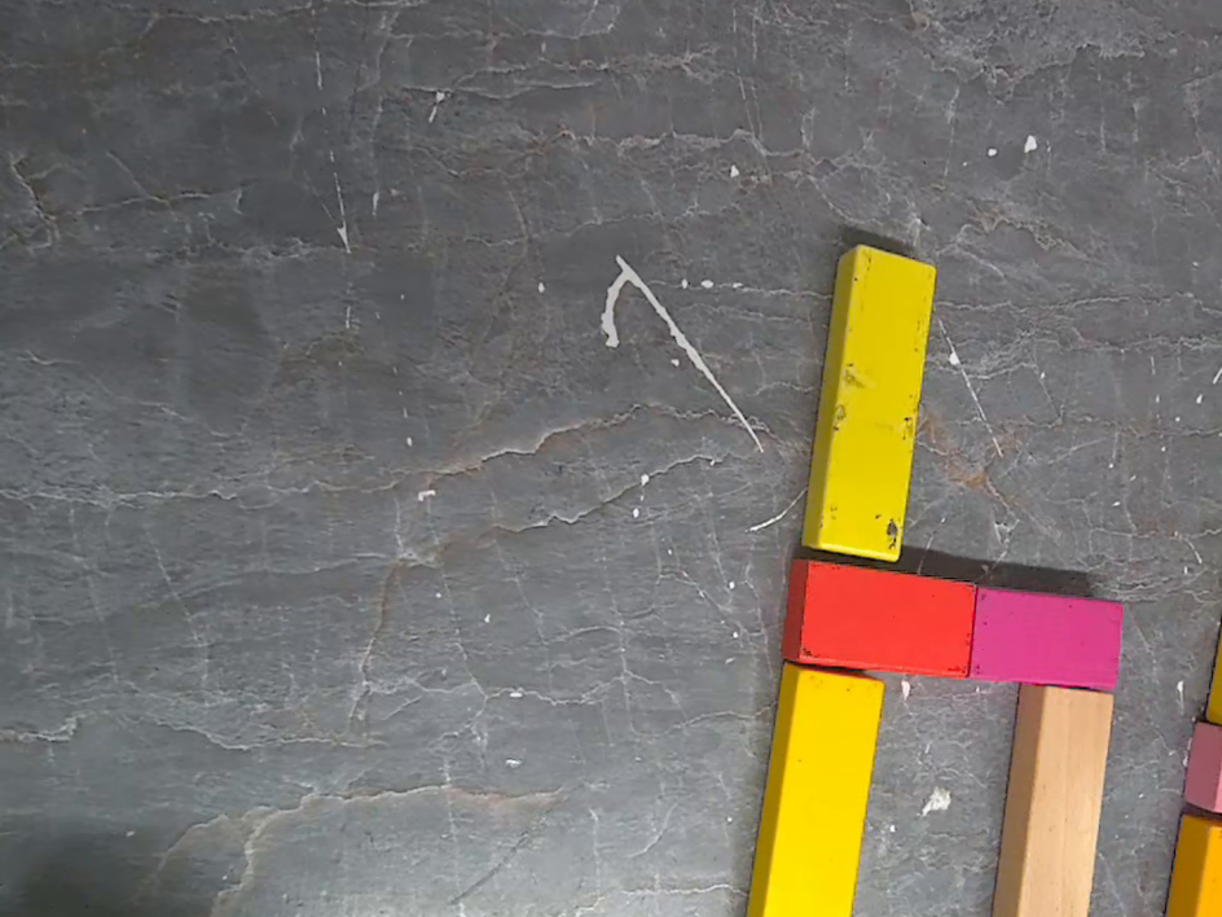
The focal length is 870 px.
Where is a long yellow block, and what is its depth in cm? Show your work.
Position in the image: (814, 810)
Edges: (760, 823), (862, 838)
Span in pixels = √((862 − 760)² + (838 − 823)²) = 103 px
True span ≈ 3.3 cm
Depth = focal length × true span / span in pixels = 870 × 3.3 / 103 = 27.9 cm
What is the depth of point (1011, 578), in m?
0.303
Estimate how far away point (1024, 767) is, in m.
0.297
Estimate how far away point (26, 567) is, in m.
0.213
